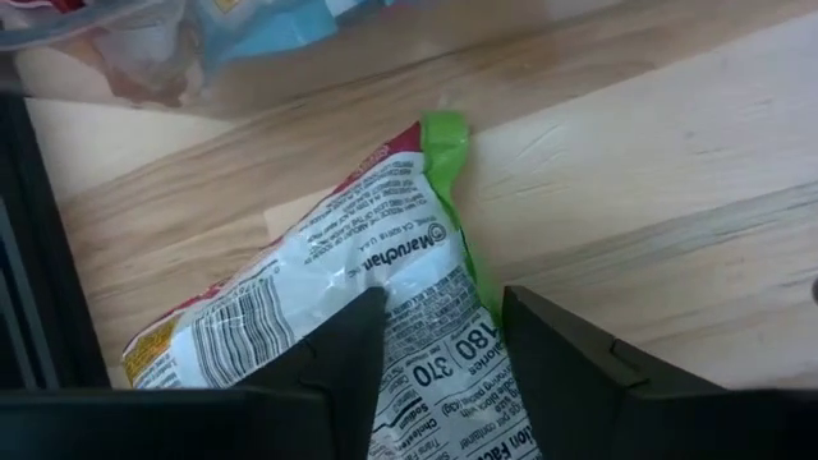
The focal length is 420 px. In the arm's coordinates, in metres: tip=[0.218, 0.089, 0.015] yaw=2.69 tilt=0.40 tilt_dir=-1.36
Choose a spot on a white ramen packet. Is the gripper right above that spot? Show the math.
White ramen packet: pixel (345, 256)
Going straight down, the gripper lands at: (449, 306)
Error right in the picture ≈ -0.024 m
Error up in the picture ≈ 0.014 m
Picture right, in the arm's axes = (cos(yaw), sin(yaw)) = (cos(2.69), sin(2.69)) = (-0.900, 0.436)
Picture up, in the arm's axes = (-sin(yaw), cos(yaw)) = (-0.436, -0.900)
Move = error right × picture right + error up × picture up = -0.024 × (-0.900, 0.436) + 0.014 × (-0.436, -0.900) = (0.015, -0.023) m
Goal = tip + move = (0.218, 0.089) + (0.015, -0.023) = (0.233, 0.066) m
Length of the move = √(0.015² + (-0.023)²) = 0.027 m
Lined up (within 0.02 m)? 0.027 ≥ 0.02, so no
